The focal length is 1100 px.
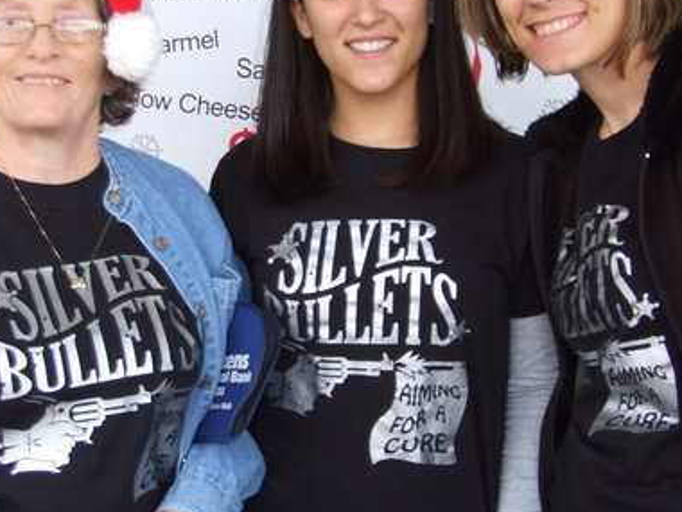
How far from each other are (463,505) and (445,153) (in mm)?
581

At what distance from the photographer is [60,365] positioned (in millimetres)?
1566

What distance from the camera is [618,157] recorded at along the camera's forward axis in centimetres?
158

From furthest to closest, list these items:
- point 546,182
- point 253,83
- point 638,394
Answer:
point 253,83
point 546,182
point 638,394

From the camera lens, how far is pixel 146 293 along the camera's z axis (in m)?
1.69

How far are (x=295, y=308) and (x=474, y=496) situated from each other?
0.43 m

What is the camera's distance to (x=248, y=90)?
2.90 meters

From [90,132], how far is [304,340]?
0.48 metres

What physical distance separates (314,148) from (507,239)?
0.37 m

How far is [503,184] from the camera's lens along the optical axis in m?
1.87

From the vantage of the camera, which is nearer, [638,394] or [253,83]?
[638,394]

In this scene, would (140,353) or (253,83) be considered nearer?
(140,353)

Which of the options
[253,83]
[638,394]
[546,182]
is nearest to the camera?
[638,394]

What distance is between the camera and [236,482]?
5.65ft

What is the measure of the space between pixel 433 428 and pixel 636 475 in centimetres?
38

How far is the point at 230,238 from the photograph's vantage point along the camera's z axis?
192cm

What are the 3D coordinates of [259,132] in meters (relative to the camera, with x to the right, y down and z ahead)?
(-0.15, -0.22, 1.97)

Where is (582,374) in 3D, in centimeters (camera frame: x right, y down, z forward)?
(36, 18, 163)

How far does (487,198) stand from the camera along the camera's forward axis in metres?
1.84

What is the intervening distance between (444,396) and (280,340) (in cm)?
28

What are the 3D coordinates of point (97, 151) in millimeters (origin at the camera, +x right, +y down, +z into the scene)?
(-394, -169, 1777)

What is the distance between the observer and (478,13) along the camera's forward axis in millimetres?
1777
